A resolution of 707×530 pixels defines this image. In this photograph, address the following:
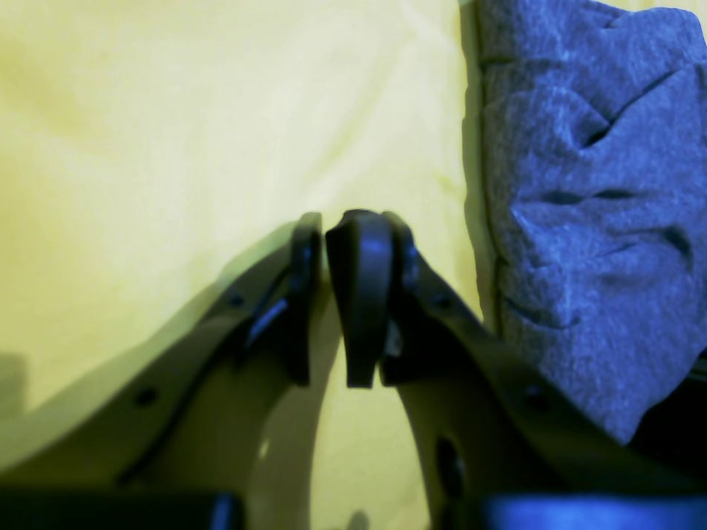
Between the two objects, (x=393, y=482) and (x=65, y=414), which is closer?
(x=65, y=414)

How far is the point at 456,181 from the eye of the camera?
158 millimetres

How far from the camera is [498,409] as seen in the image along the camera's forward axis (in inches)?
2.41

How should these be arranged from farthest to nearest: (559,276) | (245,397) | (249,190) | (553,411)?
1. (559,276)
2. (249,190)
3. (245,397)
4. (553,411)

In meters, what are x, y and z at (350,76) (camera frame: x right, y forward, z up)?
(-0.001, 0.130, 0.061)

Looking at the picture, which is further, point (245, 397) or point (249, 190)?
point (249, 190)

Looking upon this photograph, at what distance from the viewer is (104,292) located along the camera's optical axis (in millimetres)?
99

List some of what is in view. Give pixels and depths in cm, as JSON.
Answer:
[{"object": "shirt", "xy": [609, 221], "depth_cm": 18.7}]

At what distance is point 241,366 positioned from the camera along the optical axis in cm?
7.9

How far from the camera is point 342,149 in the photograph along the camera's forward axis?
0.131 m

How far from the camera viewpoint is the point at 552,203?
16.4 centimetres

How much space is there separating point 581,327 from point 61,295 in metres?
0.185

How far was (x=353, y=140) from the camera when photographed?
13.4cm

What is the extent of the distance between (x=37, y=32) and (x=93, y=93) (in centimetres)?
1.6

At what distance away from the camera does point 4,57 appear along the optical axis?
8.7cm

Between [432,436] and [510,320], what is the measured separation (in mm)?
107

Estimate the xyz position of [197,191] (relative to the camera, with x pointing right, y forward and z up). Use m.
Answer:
(-0.043, 0.109, 0.020)
